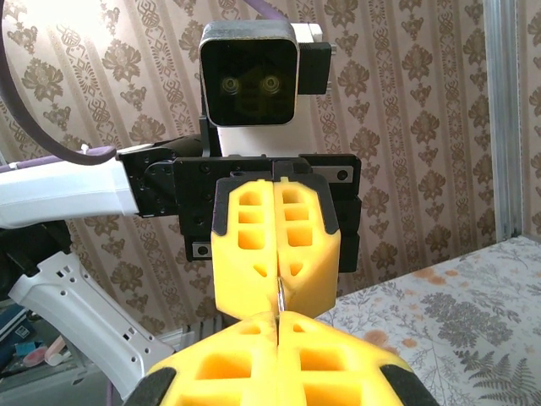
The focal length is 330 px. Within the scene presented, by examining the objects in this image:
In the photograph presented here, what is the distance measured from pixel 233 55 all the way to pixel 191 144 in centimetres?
15.0

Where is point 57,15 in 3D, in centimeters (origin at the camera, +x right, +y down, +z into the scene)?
(-36.7, -31.9, 55.7)

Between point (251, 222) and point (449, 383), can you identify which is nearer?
point (251, 222)

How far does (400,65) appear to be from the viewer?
26.68 inches

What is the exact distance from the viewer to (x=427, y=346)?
0.524 metres

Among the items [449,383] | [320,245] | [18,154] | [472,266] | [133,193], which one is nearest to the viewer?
[320,245]

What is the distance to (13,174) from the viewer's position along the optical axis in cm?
30.7

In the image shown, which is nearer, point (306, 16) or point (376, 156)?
point (306, 16)

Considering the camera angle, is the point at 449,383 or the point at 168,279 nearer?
the point at 449,383

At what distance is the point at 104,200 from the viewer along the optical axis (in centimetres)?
28.6

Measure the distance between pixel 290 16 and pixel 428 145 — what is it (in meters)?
0.401

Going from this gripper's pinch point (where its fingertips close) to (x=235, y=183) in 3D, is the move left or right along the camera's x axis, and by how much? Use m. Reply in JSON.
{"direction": "left", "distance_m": 0.018}

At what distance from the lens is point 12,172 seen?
1.014 feet

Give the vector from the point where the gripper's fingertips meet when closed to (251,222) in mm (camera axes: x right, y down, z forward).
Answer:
(-10, -27, 44)

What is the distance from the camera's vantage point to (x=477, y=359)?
1.571 feet

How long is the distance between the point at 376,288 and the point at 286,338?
68.2 cm

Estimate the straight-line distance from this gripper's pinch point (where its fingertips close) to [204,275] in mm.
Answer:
660

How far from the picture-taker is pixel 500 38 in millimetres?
670

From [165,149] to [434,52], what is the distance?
65.8 cm

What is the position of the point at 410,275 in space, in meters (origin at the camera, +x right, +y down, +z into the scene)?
(0.299, 0.158, 0.715)

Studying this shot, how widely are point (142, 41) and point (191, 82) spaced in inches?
4.22

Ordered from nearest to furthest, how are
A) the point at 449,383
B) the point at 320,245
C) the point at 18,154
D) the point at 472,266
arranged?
the point at 320,245
the point at 449,383
the point at 18,154
the point at 472,266

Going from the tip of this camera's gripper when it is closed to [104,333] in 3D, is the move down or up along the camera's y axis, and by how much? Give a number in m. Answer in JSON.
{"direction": "down", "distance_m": 0.113}

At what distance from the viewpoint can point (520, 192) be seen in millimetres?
765

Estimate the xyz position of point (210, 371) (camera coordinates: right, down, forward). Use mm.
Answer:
(-13, 36, 70)

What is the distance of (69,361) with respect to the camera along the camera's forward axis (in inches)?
28.49

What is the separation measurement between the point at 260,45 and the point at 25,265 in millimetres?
355
